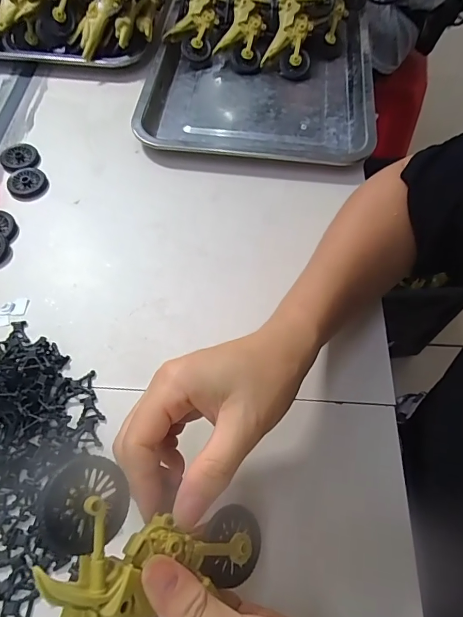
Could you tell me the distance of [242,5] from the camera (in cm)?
53.3

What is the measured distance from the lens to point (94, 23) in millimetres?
482

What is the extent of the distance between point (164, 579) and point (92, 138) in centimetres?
45.0

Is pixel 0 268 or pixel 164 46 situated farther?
pixel 164 46

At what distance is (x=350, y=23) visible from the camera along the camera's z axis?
1.885 ft

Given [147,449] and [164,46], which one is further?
[164,46]

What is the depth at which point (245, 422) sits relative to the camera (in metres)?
0.190

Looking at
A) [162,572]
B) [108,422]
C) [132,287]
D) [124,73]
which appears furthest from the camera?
[124,73]

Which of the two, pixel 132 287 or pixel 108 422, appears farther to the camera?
pixel 132 287

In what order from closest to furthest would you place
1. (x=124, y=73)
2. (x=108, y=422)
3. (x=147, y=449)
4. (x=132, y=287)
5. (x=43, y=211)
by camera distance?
(x=147, y=449)
(x=108, y=422)
(x=132, y=287)
(x=43, y=211)
(x=124, y=73)

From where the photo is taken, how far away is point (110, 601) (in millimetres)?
152

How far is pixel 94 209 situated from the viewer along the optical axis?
413mm

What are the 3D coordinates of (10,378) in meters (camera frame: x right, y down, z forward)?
(-0.166, 0.054, 0.301)

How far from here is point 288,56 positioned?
1.717 ft

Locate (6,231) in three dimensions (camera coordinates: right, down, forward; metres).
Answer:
(-0.214, -0.071, 0.387)

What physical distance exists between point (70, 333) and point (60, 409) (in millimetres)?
66

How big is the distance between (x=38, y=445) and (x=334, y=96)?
497 millimetres

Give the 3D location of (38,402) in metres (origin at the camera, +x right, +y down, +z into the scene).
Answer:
(-0.145, 0.072, 0.300)

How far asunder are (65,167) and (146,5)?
24.7cm

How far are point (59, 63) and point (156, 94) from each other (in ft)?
0.457

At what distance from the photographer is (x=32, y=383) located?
30.3cm

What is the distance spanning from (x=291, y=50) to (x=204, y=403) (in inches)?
19.73

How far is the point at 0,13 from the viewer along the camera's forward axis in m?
0.511
